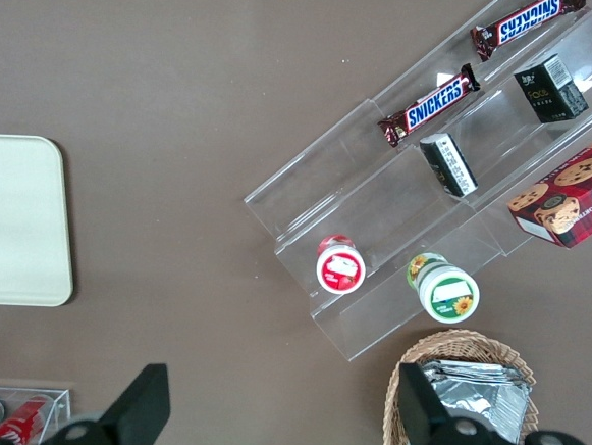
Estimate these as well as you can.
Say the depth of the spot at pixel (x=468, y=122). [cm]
55.7 cm.
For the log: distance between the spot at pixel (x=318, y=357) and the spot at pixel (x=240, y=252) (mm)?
206 mm.
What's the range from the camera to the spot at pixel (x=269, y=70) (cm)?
55.6 cm.
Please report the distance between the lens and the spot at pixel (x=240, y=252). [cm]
60.6 cm.
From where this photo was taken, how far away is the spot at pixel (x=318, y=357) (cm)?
63.3 cm.
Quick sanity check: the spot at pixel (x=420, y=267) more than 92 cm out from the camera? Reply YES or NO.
NO.
